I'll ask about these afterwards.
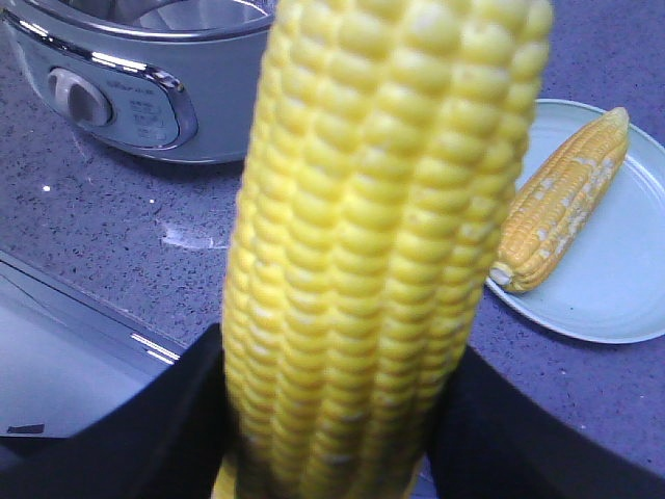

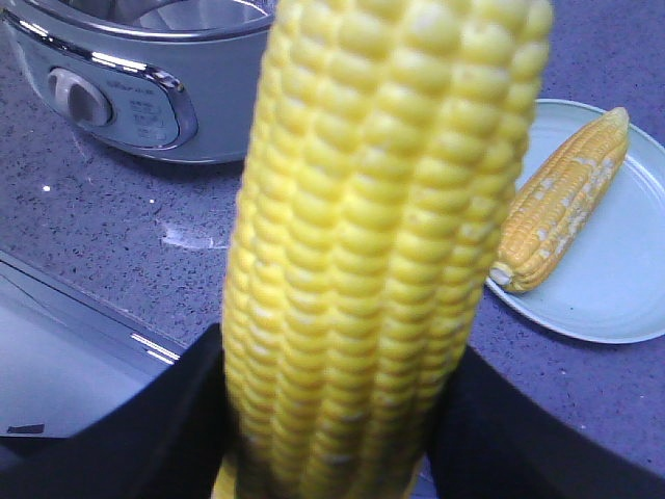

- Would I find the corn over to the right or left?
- right
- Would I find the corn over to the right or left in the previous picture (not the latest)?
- right
